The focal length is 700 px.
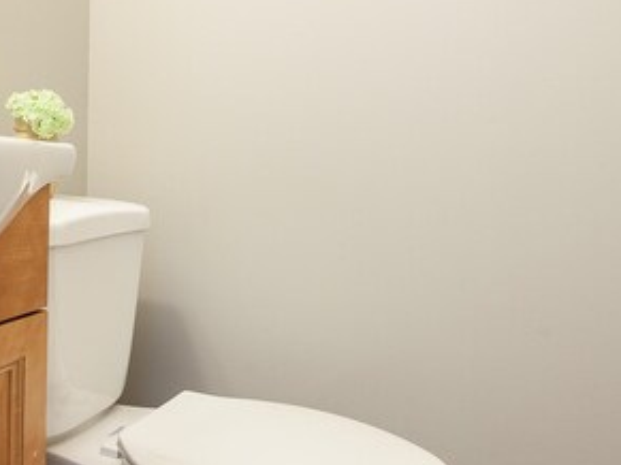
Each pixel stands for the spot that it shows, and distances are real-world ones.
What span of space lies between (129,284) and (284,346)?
360mm

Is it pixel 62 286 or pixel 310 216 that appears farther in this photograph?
pixel 310 216

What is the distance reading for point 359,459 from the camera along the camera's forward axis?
962mm

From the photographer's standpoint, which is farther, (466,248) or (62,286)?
(466,248)

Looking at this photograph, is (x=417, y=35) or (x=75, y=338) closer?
(x=75, y=338)

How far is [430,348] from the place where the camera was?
1.30 metres

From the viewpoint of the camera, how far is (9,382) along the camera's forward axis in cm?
76

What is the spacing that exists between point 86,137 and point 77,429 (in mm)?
689

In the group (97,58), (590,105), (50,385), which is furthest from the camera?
(97,58)

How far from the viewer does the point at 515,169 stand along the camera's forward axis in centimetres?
126

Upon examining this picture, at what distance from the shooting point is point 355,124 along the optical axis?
4.35 ft

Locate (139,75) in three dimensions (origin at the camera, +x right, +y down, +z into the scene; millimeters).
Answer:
(-364, -331, 1459)

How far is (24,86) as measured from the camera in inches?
50.1

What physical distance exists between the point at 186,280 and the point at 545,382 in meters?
0.69

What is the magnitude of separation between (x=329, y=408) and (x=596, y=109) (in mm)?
696

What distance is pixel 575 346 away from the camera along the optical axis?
1.24 metres

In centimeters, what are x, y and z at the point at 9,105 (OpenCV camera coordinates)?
(-48, -20, 106)

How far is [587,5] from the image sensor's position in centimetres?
123

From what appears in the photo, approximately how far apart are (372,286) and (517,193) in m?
0.30

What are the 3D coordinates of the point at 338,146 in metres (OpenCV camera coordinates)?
(0.05, -0.16, 1.33)

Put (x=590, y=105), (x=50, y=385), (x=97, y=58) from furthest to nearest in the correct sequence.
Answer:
(x=97, y=58) > (x=590, y=105) > (x=50, y=385)

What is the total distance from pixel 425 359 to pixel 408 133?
1.34 feet

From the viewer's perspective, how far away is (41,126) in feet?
3.42
